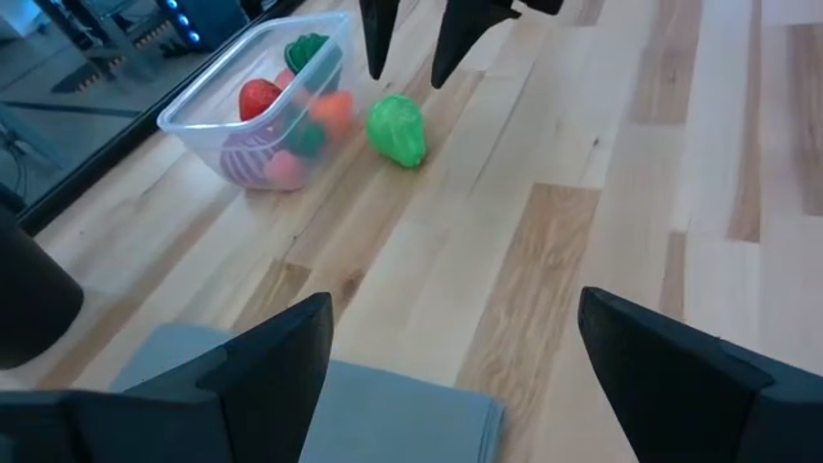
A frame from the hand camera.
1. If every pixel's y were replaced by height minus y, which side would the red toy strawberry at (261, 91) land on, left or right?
left
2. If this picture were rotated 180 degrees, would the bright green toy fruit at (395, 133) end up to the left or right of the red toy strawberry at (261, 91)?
left
